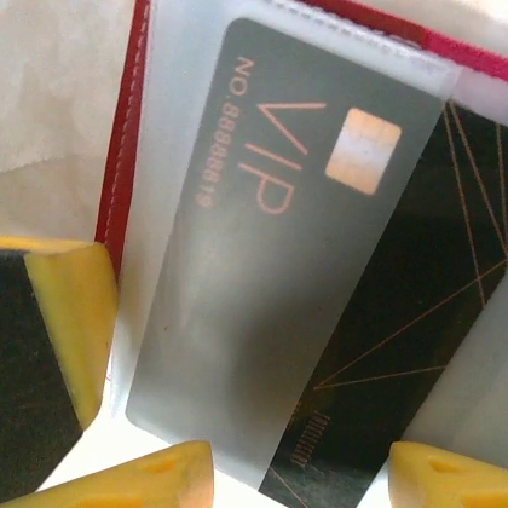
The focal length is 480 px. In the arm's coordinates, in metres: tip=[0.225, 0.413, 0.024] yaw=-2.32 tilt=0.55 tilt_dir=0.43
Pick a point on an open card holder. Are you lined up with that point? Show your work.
Open card holder: at (125, 134)
Going straight down, the gripper lands at: (307, 458)
Offset right in the image ≈ -0.037 m
Offset up in the image ≈ 0.062 m
Image right, in the arm's axes = (cos(yaw), sin(yaw)) = (cos(-2.32), sin(-2.32)) = (-0.681, -0.732)
Image up, in the arm's axes = (-sin(yaw), cos(yaw)) = (0.732, -0.681)
Move = offset right × image right + offset up × image up = -0.037 × (-0.681, -0.732) + 0.062 × (0.732, -0.681) = (0.071, -0.015) m
Goal = tip + move = (0.225, 0.413) + (0.071, -0.015) = (0.296, 0.398) m
Distance to move = √(0.071² + (-0.015)²) = 0.073 m
Lined up (within 0.02 m)? 0.073 ≥ 0.02, so no
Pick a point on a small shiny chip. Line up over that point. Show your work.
Small shiny chip: at (362, 150)
Going straight down, the gripper lands at: (307, 458)
Offset right in the image ≈ 0.011 m
Offset up in the image ≈ 0.058 m
Image right, in the arm's axes = (cos(yaw), sin(yaw)) = (cos(-2.32), sin(-2.32)) = (-0.681, -0.732)
Image up, in the arm's axes = (-sin(yaw), cos(yaw)) = (0.732, -0.681)
Move = offset right × image right + offset up × image up = 0.011 × (-0.681, -0.732) + 0.058 × (0.732, -0.681) = (0.035, -0.048) m
Goal = tip + move = (0.225, 0.413) + (0.035, -0.048) = (0.260, 0.365) m
Distance to move = √(0.035² + (-0.048)²) = 0.059 m
Already lined up (within 0.02 m)? 0.059 ≥ 0.02, so no
